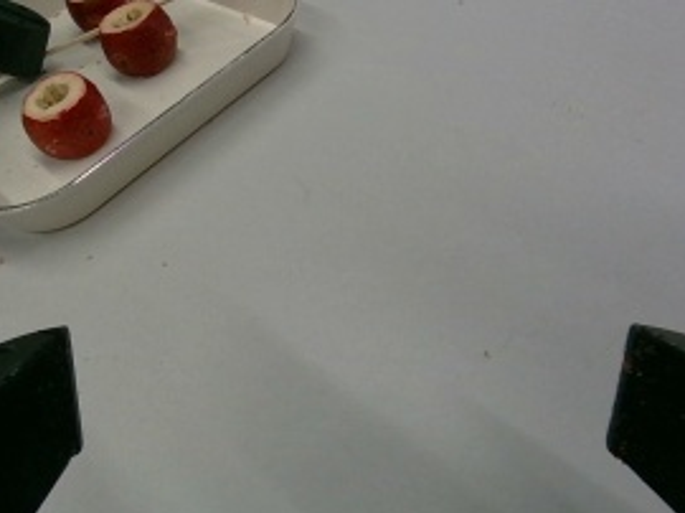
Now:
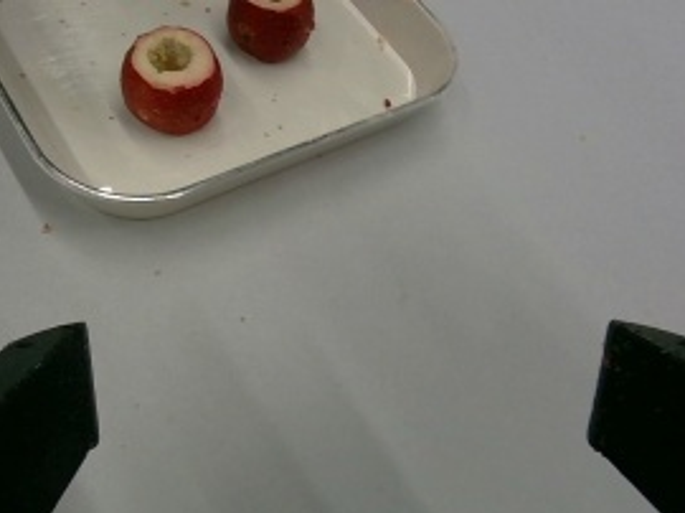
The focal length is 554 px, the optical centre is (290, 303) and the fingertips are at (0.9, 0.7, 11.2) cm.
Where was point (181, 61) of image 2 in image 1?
[61, 94]
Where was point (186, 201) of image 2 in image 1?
[92, 192]
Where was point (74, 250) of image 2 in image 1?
[24, 268]
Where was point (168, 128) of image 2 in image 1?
[74, 151]
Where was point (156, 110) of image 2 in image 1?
[55, 140]
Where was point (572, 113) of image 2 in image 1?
out of view
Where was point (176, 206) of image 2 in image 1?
[93, 204]
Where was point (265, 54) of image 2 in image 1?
[142, 68]
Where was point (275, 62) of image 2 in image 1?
[157, 72]
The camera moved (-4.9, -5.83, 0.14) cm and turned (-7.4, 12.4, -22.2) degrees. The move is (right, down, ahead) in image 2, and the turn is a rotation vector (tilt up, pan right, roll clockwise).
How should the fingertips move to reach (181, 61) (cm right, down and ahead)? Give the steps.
Same point in image 1: (61, 94)
Lens distortion: small
Without the rotation = (61, 94) rotated by (7.4, -12.4, 22.2) degrees = (19, -132)
Disparity in y = -132 - 61 = -193 px
Pixels from centre = -132 - 303 = -435 px
Depth = (focal length · move down - pixels from centre · move ahead) / disparity = (554 · (-5.83) - (-435) · 0.14) / (-193) = (-3229.82 - (-60.9)) / (-193) = -3168.92 / (-193) = 16.4 cm
Right of the camera = (x - centre x) · depth / focal length = (181 - 290) · 16.4 / 554 = -3.2 cm
Down from the camera = (y - centre y) · depth / focal length = (61 - 303) · 16.4 / 554 = -7.2 cm
Offset = (right, down, depth) - fingertips = (-3.2, -7.2, 16.4) - (0.9, 0.7, 11.2) = (-4.1, -7.9, 5.2) cm
Between the fingers? no
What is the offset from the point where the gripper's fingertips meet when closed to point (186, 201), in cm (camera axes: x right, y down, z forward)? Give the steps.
Same point in image 1: (92, 192)
Lens distortion: small
Without the rotation = (92, 192) rotated by (7.4, -12.4, 22.2) degrees = (16, -2)
Disparity in y = -2 - 201 = -203 px
Pixels from centre = -2 - 303 = -305 px
Depth = (focal length · move down - pixels from centre · move ahead) / disparity = (554 · (-5.83) - (-305) · 0.14) / (-203) = (-3229.82 - (-42.7)) / (-203) = -3187.12 / (-203) = 15.7 cm
Right of the camera = (x - centre x) · depth / focal length = (186 - 290) · 15.7 / 554 = -2.9 cm
Down from the camera = (y - centre y) · depth / focal length = (201 - 303) · 15.7 / 554 = -2.9 cm
Offset = (right, down, depth) - fingertips = (-2.9, -2.9, 15.7) - (0.9, 0.7, 11.2) = (-3.8, -3.6, 4.5) cm
Between the fingers? no
